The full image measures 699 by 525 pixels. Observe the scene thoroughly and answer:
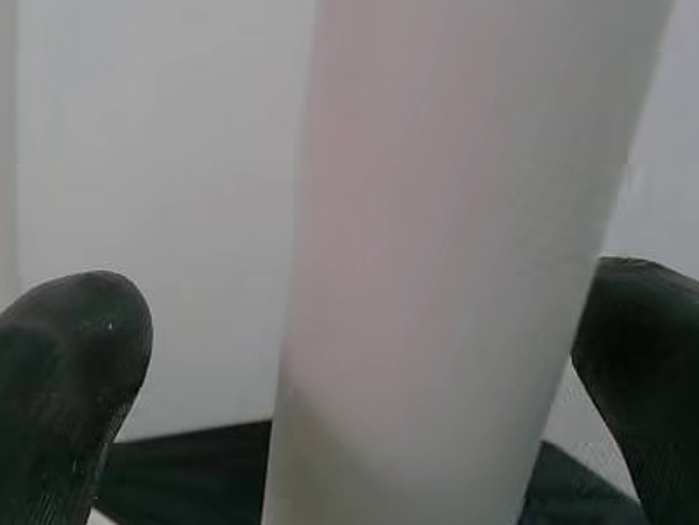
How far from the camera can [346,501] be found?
0.087 metres

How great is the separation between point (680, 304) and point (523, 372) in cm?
1.9

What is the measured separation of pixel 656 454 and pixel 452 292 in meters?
0.029

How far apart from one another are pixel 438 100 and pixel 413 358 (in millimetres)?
29

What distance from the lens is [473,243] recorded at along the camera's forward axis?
0.077 meters

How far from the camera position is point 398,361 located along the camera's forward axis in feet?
0.267

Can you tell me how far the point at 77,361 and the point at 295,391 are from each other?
2.8 centimetres

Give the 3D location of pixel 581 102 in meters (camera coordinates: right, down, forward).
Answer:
(0.023, -0.016, 0.072)

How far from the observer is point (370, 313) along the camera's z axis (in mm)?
80

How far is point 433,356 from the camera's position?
81 millimetres

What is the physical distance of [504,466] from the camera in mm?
90

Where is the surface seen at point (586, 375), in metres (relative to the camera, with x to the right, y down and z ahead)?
(0.029, 0.014, 0.088)

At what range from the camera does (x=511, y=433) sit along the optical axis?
89mm

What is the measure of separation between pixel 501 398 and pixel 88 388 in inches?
1.88

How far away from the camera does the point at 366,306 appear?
0.080 m

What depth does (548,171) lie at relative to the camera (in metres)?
0.075

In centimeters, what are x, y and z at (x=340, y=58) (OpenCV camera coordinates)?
(-0.1, -2.2, 7.6)
